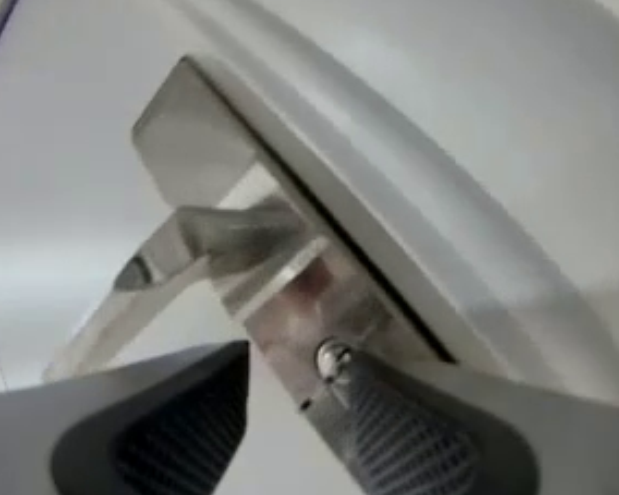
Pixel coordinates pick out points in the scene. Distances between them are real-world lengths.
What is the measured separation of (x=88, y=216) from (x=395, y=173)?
0.249m

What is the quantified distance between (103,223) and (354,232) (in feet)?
0.651

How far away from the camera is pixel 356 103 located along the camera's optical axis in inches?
4.40

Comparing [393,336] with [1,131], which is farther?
[1,131]

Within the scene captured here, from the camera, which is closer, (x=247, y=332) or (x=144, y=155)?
(x=247, y=332)

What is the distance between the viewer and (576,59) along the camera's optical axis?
0.225 ft

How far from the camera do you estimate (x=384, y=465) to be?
97 millimetres

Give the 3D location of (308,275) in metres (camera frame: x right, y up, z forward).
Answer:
(0.000, -0.013, 0.149)

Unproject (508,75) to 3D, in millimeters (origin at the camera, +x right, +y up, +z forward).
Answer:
(60, 49, 81)

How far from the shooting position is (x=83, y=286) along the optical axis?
24.5cm

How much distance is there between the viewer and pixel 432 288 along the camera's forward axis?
0.436 ft

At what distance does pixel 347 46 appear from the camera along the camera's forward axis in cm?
10.7

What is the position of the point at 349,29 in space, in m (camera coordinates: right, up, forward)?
(0.016, 0.080, 0.104)

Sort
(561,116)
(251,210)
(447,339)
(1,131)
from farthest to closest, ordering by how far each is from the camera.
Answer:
(1,131) → (251,210) → (447,339) → (561,116)

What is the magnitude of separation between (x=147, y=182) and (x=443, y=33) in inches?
7.83

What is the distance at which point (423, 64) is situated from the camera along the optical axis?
0.094m

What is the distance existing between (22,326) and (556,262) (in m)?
0.464

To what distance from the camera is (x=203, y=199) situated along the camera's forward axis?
174 mm

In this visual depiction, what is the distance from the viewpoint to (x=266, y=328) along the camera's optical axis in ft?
0.530

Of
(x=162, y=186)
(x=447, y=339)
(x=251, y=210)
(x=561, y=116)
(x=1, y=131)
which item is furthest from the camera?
(x=1, y=131)

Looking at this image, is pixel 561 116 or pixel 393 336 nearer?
pixel 561 116

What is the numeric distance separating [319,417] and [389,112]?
0.140 m

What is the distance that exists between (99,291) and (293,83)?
0.722 feet
